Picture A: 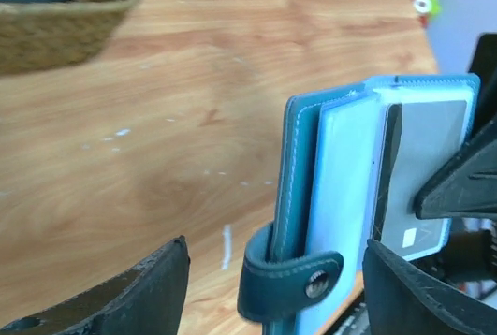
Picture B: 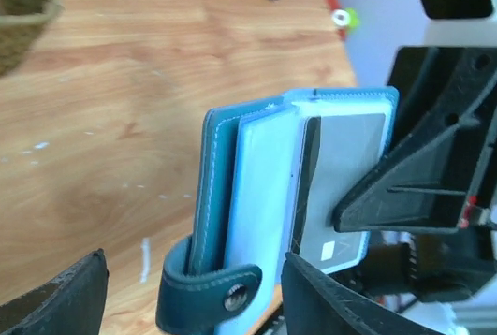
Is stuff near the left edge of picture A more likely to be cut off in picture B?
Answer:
yes
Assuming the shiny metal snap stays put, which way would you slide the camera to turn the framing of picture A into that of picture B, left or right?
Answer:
right
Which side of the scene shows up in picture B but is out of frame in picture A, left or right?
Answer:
right
